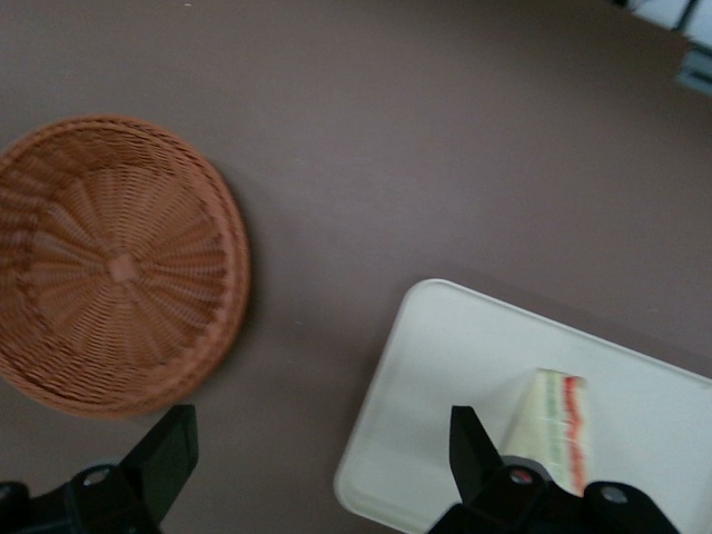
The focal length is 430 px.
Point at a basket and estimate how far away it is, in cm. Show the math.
Location: (125, 255)
Edges: (124, 117), (124, 416)
Size in pixels = 416 - 117 = 299 px
Actual size ~ 28.7 cm
Depth = focal length * actual size / size in pixels = 430 * 28.7 / 299 = 41.3 cm
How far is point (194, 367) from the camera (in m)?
0.41
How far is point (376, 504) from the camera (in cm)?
45.5
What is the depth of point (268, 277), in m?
0.46
